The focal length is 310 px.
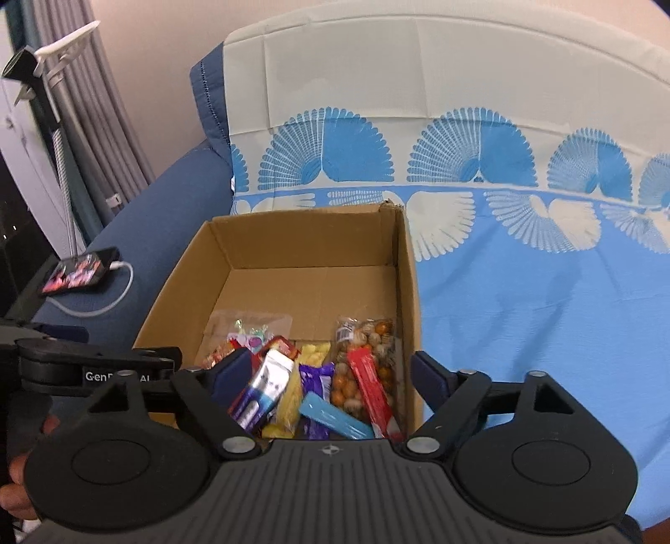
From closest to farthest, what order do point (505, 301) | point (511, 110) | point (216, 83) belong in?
point (505, 301) → point (511, 110) → point (216, 83)

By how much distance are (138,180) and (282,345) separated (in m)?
0.89

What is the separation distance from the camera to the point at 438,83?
1.573ft

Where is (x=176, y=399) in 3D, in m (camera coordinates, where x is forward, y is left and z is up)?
(0.079, 0.045, -0.035)

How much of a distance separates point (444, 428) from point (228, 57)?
28.58 inches

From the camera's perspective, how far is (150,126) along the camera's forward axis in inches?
32.46

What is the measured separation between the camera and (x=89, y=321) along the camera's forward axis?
304 millimetres

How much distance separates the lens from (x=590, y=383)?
0.917 feet

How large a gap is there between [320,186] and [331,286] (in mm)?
231

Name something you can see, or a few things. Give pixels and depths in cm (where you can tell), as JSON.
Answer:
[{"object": "red bar", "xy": [370, 386], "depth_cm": 29.1}, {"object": "fan-print cloth", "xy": [523, 301], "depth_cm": 38.9}, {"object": "nut bag", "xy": [385, 347], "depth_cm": 33.9}, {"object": "light-blue bar", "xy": [335, 416], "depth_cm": 27.5}, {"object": "open-topped cardboard box", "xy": [408, 293]}]

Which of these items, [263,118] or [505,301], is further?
[263,118]

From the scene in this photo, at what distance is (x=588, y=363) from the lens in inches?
11.72

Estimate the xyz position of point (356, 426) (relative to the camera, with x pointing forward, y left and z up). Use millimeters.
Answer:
(271, -24, -136)

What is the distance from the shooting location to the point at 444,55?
1.474 feet

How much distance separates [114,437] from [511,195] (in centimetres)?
64.6

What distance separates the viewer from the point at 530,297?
39.0cm

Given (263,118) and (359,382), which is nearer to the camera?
(359,382)

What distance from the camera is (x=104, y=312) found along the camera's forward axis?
311 mm
